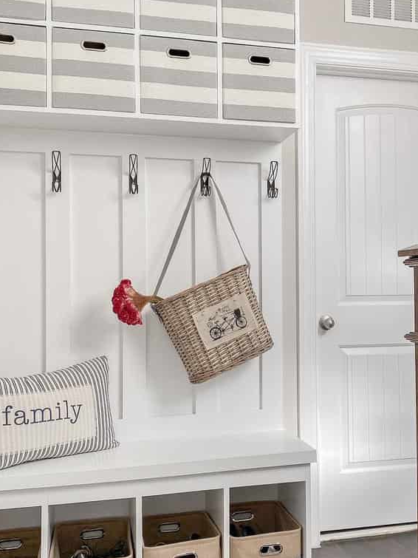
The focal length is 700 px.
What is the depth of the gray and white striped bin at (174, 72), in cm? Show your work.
Opposite edges: (177, 38), (177, 116)
Physical size ≈ 28.2 cm
Size in pixels = 116 - 38 = 78 px
Distance = focal length * physical size / size in pixels = 700 * 28.2 / 78 = 253.1 cm
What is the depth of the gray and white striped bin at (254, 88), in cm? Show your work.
Opposite edges: (260, 46), (260, 122)
Physical size ≈ 28.2 cm
Size in pixels = 122 - 46 = 76 px
Distance = focal length * physical size / size in pixels = 700 * 28.2 / 76 = 259.7 cm
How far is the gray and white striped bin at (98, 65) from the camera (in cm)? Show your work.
Opposite edges: (92, 30), (92, 110)
Physical size ≈ 27.7 cm
Size in pixels = 110 - 30 = 80 px
Distance = focal length * physical size / size in pixels = 700 * 27.7 / 80 = 242.4 cm
